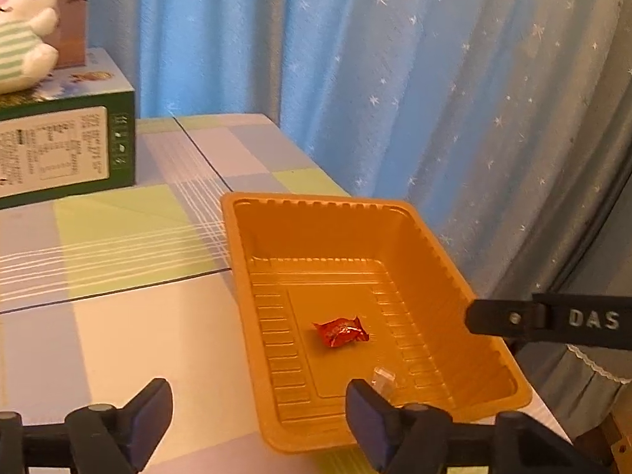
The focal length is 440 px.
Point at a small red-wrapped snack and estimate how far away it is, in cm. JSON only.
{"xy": [338, 331], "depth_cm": 37.7}
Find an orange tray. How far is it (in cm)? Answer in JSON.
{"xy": [306, 260], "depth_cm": 47.3}
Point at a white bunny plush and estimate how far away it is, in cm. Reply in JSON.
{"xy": [5, 12], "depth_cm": 35.9}
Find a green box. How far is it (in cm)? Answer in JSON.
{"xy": [60, 137], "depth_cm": 44.8}
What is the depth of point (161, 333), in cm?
37.2
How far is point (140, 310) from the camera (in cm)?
38.8
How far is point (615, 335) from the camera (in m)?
0.130
